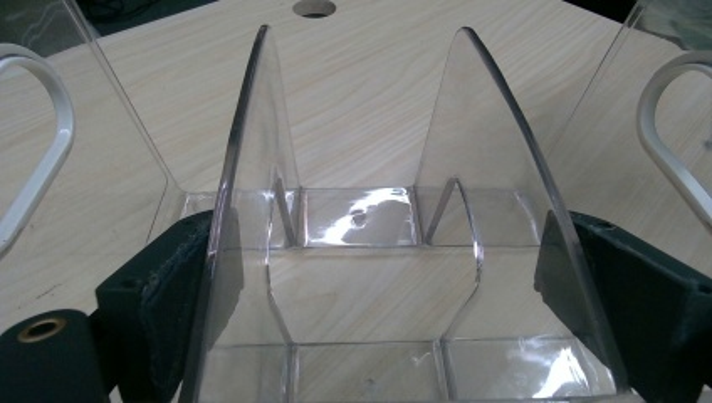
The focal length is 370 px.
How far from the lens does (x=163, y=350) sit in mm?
62

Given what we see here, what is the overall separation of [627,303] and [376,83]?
0.960ft

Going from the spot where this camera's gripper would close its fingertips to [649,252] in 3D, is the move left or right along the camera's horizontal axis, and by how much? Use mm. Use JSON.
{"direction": "right", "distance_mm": 45}

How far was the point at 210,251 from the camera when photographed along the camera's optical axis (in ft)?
0.242

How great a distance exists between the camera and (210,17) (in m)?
0.398

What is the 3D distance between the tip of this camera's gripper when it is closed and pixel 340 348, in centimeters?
10.5

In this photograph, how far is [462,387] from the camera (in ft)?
0.564

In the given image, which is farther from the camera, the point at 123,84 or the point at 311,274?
the point at 123,84

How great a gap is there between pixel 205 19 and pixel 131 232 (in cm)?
27.4

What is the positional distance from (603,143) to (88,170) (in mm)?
393

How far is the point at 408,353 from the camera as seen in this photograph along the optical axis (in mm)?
189

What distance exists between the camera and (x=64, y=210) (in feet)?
0.785

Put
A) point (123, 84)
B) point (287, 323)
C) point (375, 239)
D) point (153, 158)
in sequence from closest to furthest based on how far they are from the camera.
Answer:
point (287, 323) < point (375, 239) < point (153, 158) < point (123, 84)

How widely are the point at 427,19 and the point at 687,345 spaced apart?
1.359 feet

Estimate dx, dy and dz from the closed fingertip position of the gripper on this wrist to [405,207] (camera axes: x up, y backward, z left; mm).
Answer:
(4, -133, -24)

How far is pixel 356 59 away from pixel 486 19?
16.9cm

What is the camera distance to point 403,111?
1.008 ft

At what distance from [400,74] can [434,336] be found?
0.784ft

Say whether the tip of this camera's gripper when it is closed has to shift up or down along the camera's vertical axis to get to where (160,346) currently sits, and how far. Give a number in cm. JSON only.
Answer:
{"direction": "down", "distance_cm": 1.7}

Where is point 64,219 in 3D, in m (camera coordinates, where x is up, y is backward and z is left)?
(-0.011, -0.236, 0.190)

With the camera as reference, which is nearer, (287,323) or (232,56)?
(287,323)

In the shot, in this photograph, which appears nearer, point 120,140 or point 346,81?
point 120,140

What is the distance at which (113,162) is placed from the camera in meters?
0.267

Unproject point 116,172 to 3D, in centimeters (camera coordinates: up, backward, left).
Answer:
(2.1, -26.1, 17.2)

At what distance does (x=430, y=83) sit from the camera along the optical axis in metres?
0.333

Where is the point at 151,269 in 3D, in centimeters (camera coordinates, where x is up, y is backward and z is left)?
(-1.2, -6.3, 3.6)

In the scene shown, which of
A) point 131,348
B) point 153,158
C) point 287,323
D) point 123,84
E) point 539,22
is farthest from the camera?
point 539,22
